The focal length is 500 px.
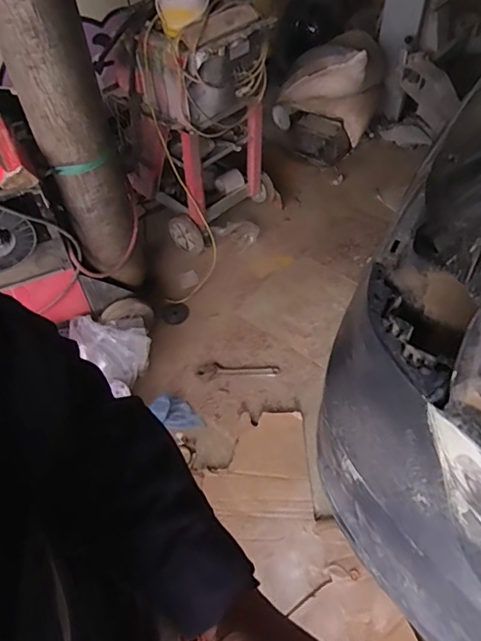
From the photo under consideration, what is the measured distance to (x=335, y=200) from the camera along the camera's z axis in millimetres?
2413

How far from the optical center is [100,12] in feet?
7.141

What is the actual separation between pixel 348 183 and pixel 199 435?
1.485m

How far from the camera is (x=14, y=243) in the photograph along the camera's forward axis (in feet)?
5.017

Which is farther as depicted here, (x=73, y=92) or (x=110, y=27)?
(x=110, y=27)

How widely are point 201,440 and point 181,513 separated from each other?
125.0 cm

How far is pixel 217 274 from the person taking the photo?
2.071 meters

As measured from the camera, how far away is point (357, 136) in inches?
94.12

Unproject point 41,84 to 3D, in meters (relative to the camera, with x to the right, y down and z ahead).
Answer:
(-0.511, -0.605, 1.199)

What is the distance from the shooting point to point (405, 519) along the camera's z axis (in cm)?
75.5

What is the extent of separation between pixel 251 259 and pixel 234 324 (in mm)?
331

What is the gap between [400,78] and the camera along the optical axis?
7.601 feet

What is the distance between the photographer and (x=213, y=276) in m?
2.044

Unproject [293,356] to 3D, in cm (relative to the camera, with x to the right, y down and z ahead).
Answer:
(18.6, 12.2, 185.2)

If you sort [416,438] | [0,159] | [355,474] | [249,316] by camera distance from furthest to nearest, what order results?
[249,316] > [0,159] > [355,474] > [416,438]

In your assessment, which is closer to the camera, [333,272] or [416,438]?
[416,438]

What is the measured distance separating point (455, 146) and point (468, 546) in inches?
21.99

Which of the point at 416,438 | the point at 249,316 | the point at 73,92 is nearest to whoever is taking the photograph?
the point at 416,438

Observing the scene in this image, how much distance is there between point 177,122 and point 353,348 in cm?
124.7

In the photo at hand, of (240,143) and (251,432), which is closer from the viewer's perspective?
(251,432)

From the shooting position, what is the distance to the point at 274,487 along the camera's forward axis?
1.557 metres

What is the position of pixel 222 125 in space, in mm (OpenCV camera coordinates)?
(-68, -739, 1829)

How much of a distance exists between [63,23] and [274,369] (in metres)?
1.249
